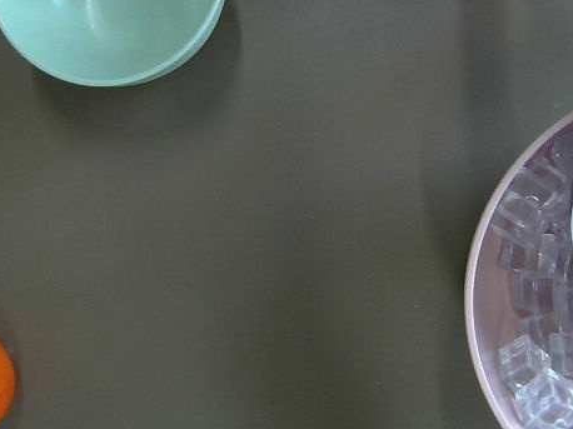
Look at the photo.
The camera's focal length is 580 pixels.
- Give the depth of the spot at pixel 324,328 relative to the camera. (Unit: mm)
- 362 mm
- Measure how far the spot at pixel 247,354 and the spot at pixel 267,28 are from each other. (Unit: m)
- 0.205 m
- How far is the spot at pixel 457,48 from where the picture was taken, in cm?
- 34.7 cm
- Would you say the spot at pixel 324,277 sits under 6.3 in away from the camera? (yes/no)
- No
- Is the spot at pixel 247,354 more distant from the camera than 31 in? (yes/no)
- No
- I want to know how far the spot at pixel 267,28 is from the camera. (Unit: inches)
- 14.2 in
